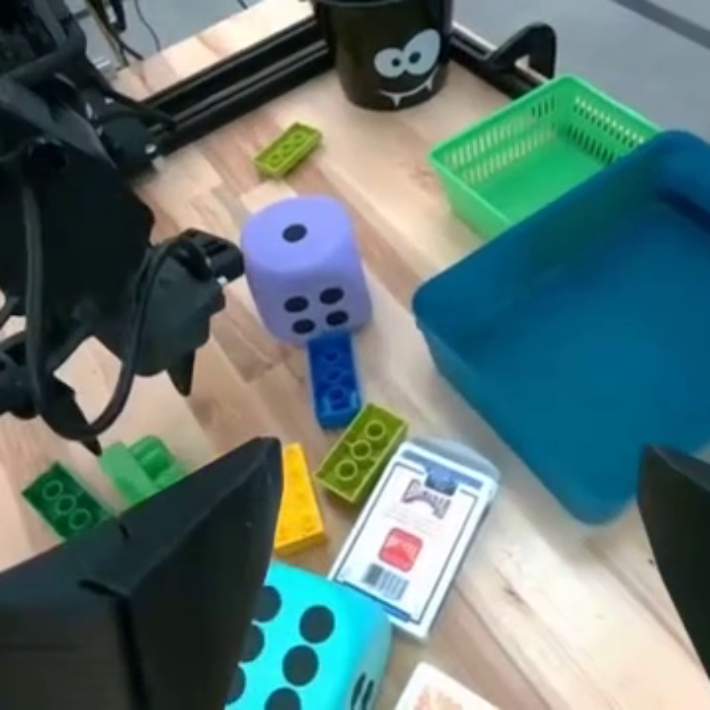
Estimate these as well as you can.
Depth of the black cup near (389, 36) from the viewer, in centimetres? Around 56.1cm
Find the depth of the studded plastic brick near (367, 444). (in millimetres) Around 416mm
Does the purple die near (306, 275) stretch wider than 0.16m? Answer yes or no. No
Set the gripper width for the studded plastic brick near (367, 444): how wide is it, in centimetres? Around 3.5cm
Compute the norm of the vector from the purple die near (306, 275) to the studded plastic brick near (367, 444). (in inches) Around 4.7in
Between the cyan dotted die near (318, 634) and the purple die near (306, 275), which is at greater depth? The purple die
